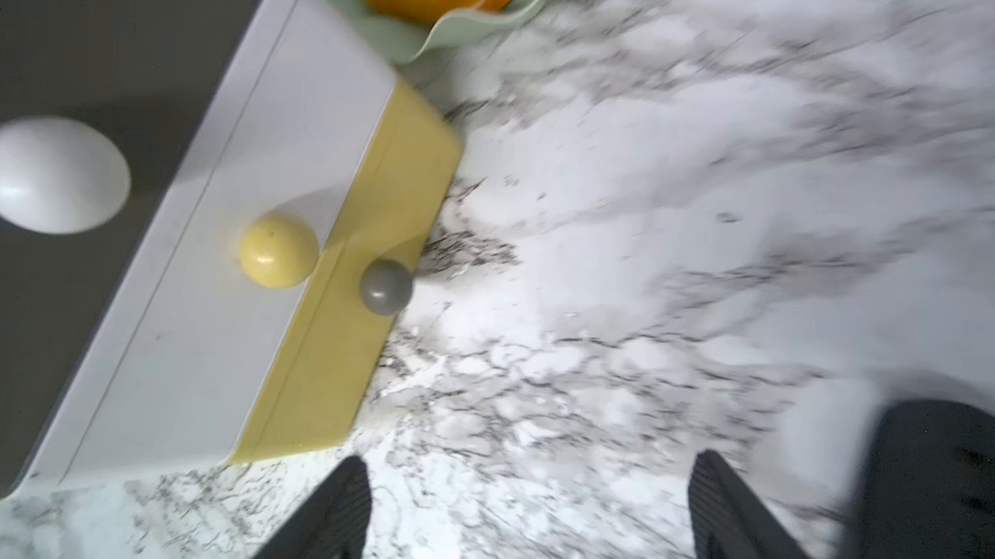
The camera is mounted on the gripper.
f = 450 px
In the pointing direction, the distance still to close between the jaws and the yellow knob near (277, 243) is 8 cm.
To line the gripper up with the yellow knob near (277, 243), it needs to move 9 cm to the left.
